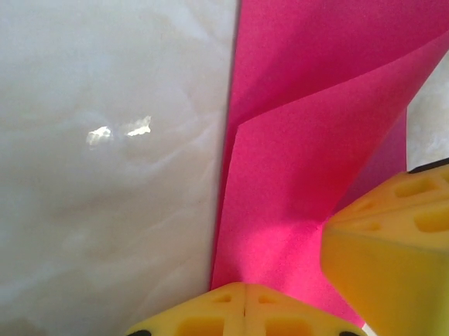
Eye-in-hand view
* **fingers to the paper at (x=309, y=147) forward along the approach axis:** 2.7 cm.
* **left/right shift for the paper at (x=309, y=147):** 2.1 cm right.
